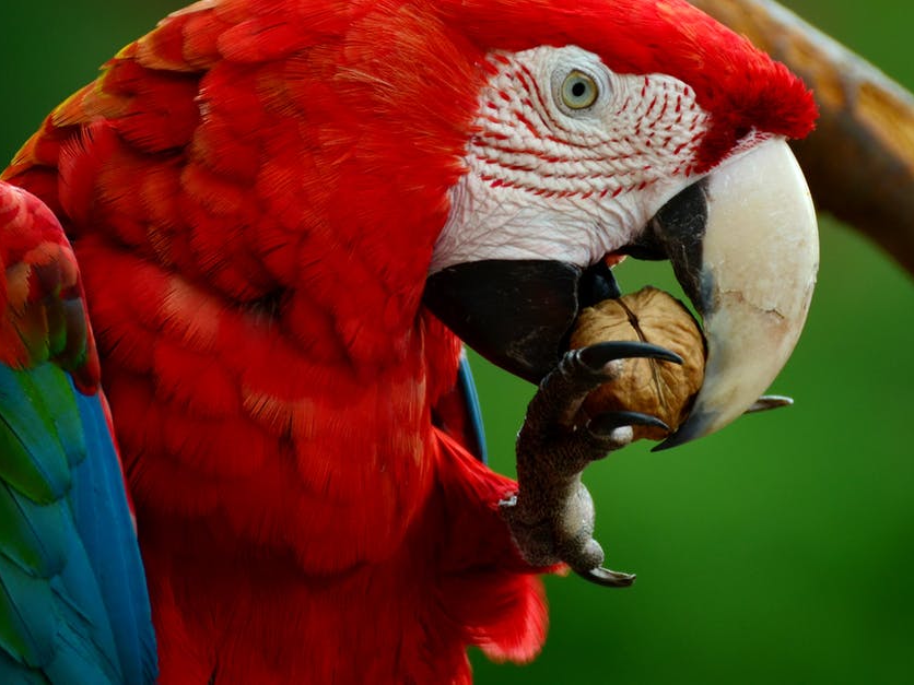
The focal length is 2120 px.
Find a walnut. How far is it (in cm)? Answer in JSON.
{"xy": [645, 374], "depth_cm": 49.9}
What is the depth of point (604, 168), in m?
0.512
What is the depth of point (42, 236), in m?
0.488
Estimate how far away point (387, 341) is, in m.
0.507
